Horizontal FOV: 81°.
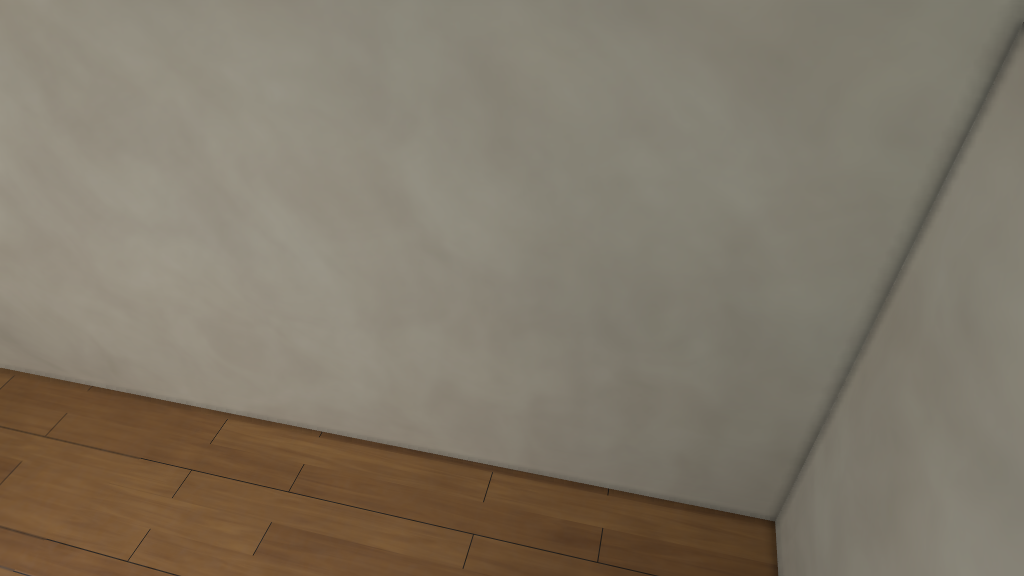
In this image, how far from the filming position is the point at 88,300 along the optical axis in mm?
2355

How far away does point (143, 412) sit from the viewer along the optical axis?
2.761 metres

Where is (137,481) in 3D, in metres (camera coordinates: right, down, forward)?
(-1.565, 0.809, 2.498)

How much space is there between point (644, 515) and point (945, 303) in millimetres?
1423

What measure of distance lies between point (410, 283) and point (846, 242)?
1155 millimetres

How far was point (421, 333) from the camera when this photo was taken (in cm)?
195.6

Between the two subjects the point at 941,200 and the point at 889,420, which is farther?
the point at 889,420

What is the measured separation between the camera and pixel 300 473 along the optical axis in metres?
2.471

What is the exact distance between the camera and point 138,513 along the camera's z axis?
239.1 cm

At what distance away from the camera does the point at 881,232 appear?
1.297m

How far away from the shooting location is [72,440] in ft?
8.775

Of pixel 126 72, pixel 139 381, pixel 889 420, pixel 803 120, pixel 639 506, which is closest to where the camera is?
pixel 803 120

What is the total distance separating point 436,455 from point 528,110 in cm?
163.8

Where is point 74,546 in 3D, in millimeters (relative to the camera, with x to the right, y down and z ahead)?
(-1690, 999, 2308)

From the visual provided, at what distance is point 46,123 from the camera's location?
1728 mm

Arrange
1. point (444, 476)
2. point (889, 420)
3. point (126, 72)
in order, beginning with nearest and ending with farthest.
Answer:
1. point (889, 420)
2. point (126, 72)
3. point (444, 476)

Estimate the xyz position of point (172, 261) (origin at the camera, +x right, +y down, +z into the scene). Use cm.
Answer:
(-115.5, -9.0, 203.4)

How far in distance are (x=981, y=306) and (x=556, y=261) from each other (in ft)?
2.946

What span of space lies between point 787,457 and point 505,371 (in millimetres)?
944

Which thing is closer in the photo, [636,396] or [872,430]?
[872,430]

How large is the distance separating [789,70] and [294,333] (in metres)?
1.752

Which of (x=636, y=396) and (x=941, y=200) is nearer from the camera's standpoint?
(x=941, y=200)

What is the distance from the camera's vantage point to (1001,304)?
3.083 ft
